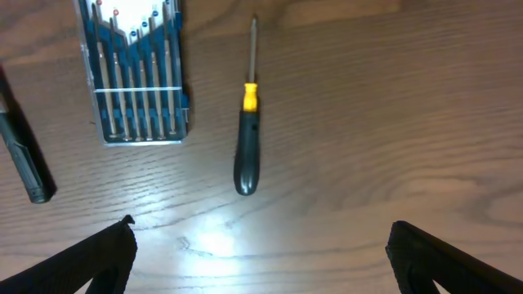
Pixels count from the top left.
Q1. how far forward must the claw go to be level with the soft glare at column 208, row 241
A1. About 13.1cm, forward only.

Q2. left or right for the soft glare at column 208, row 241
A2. Easy: left.

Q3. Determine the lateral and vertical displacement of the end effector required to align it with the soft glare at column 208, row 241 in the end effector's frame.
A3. Move 5.2cm to the left and 12.8cm down.

